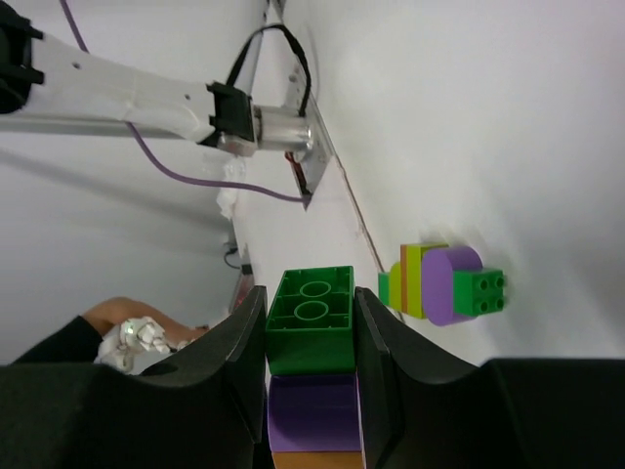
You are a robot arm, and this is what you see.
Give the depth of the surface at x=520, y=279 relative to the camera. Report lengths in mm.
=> 273 mm.
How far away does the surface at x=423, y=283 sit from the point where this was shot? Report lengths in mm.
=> I'd say 326 mm.
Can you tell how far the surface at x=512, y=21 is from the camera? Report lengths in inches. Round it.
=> It's 10 in away.
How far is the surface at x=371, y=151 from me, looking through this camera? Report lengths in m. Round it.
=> Around 0.44 m.
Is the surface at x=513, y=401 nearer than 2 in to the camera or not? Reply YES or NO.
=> YES
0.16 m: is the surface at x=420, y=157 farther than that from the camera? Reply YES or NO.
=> YES
